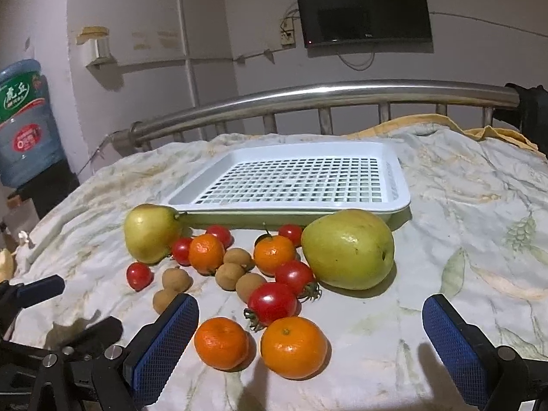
the green pear width (real) (cm): 7
more distant of the green pear / the empty tray: empty tray
direct distance the empty tray at pixel (293, 181)–the green pear at pixel (348, 249) (cm): 23
